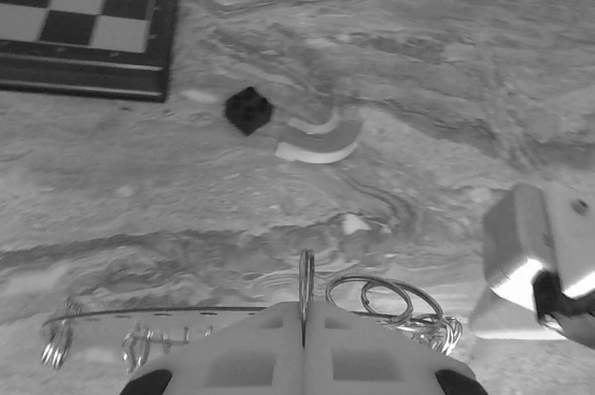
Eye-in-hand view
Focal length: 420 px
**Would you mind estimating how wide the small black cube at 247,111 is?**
It measures about 3.7 centimeters.

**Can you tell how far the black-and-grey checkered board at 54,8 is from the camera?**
Around 35.0 centimeters.

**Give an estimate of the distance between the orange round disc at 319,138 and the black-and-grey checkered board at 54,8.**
Straight line: 24.9 centimeters.

